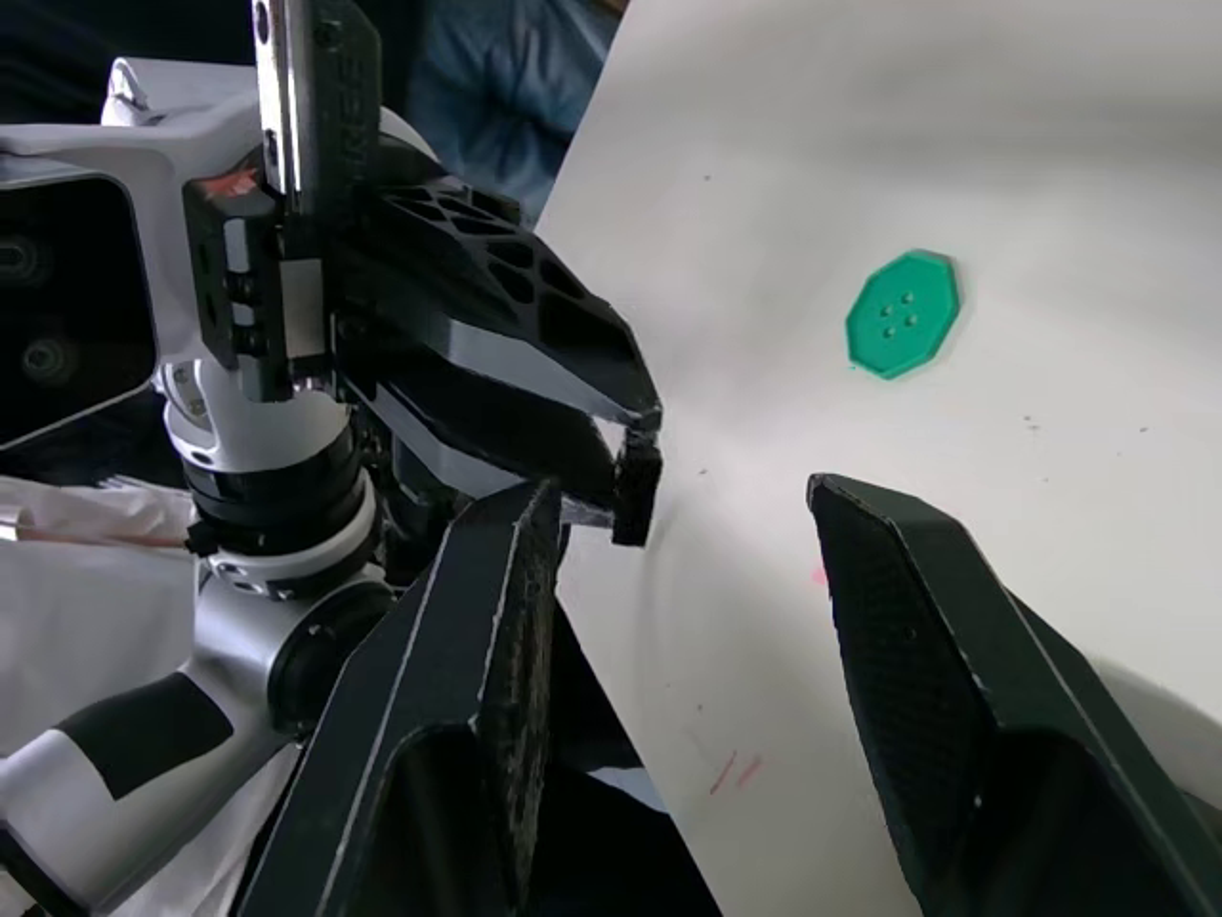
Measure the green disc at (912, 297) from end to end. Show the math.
Actual size ≈ 4.4 cm
Endpoints: (871, 371), (936, 255)
Size in pixels = √((936 - 871)² + (371 - 255)²) = 133 px
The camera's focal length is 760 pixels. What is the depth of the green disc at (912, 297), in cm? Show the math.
Depth = focal length × actual size / size in pixels = 760 × 4.4 / 133 = 25.1 cm
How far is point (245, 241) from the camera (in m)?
0.127
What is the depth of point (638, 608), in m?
0.352
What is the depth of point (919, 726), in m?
0.068
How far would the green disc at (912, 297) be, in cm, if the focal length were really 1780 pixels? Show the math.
Depth = focal length × actual size / size in pixels = 1780 × 4.4 / 133 = 58.9 cm
